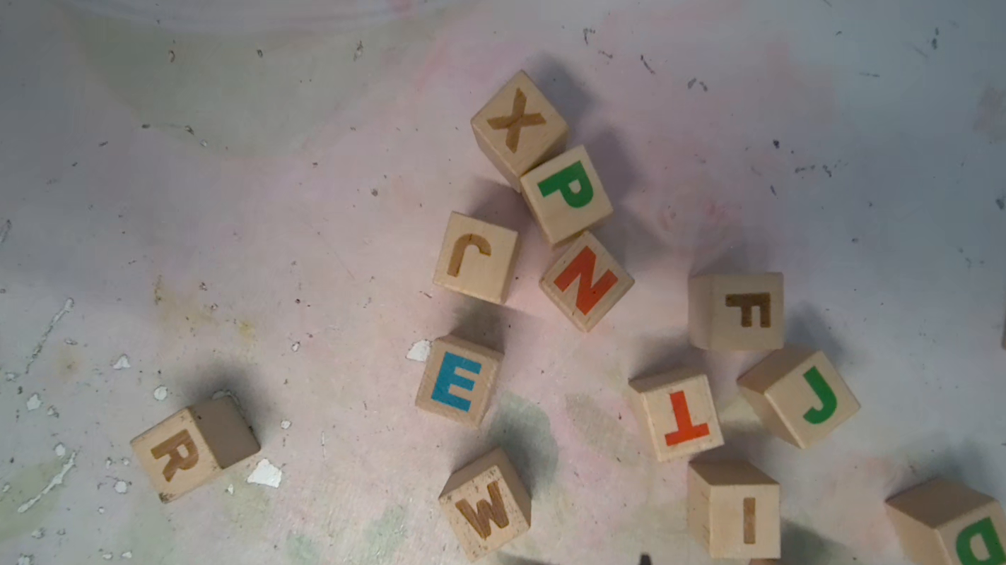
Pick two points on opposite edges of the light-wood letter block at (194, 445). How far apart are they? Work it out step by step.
Real size: about 2.9 cm
Edges: (176, 413), (212, 476)
Size in the image = sqrt((212 - 176)^2 + (476 - 413)^2) = 73 px
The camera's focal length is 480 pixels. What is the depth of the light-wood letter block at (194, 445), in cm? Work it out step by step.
Distance = focal length * real size / size in the image = 480 * 2.9 / 73 = 19.1 cm
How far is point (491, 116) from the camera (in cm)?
19.7
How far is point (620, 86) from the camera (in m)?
0.225
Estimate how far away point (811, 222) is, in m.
0.226
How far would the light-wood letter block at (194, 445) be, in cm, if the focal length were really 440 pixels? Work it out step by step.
Distance = focal length * real size / size in the image = 440 * 2.9 / 73 = 17.5 cm
